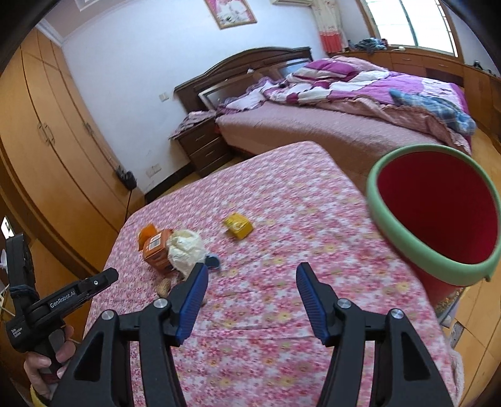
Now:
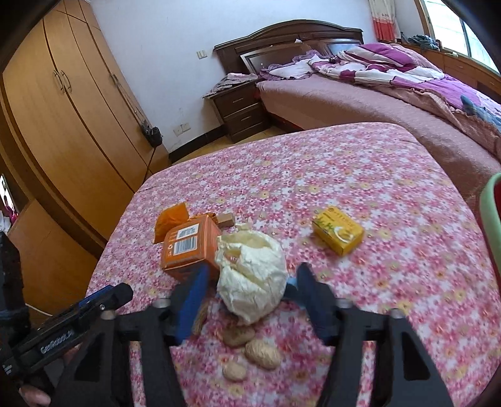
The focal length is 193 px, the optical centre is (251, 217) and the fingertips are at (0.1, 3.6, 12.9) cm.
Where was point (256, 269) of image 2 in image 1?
[184, 245]
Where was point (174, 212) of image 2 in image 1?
[148, 230]
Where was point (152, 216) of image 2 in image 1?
[136, 241]
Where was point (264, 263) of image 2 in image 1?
[189, 242]
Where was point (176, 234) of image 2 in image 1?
[149, 240]
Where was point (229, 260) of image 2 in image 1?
[172, 243]
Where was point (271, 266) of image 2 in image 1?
[192, 244]
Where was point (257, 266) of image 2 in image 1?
[185, 244]
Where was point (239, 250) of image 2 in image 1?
[177, 239]
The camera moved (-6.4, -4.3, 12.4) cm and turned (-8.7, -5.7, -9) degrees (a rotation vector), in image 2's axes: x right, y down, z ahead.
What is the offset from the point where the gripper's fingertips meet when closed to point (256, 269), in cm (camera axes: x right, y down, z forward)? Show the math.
In image 1: (184, 245)
Lens distortion: small
Without the rotation = (184, 245) rotated by (8.7, 5.7, 9) degrees = (204, 206)
Parallax in y = 206 - 269 = -63 px
Pixels from centre = 206 - 217 = -11 px
Depth = (focal length * move down - pixels from centre * move ahead) / parallax = (193 * (-4.3) - (-11) * 12.4) / (-63) = (-829.9 - (-136.4)) / (-63) = -693.5 / (-63) = 11.0 cm
Right of the camera = (x - centre x) * depth / focal length = (256 - 251) * 11.0 / 193 = 0.3 cm
Down from the camera = (y - centre y) * depth / focal length = (269 - 217) * 11.0 / 193 = 3.0 cm
From the fingertips = (right, down, depth) - fingertips = (0.3, 3.0, 11.0) - (0.1, 3.6, 12.9) = (0.2, -0.6, -1.9) cm
Between the fingers? maybe
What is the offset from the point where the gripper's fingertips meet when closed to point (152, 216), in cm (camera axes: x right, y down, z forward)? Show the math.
In image 1: (136, 241)
Lens distortion: too large to triangulate
Depth ~ 29.2 cm
Right of the camera ~ -16.5 cm
Down from the camera ~ -0.1 cm
From the fingertips = (right, down, depth) - fingertips = (-16.5, -0.1, 29.2) - (0.1, 3.6, 12.9) = (-16.6, -3.7, 16.3) cm
Between the fingers? no
